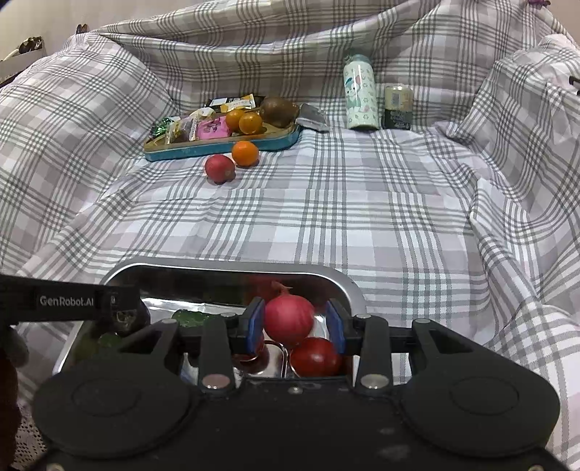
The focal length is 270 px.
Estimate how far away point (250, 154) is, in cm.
37.8
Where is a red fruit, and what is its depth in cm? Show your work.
Location: (220, 169)
Edge pixels: (205, 173), (234, 163)
Apparent span = √((234 - 205)² + (173 - 163)²) = 31 px
Physical span ≈ 4.1 cm
Depth = focal length × physical span / apparent span = 270 × 4.1 / 31 = 35.7 cm
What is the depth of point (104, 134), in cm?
40.0
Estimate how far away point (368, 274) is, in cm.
23.0
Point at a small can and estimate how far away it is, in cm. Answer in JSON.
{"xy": [397, 116], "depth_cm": 45.9}
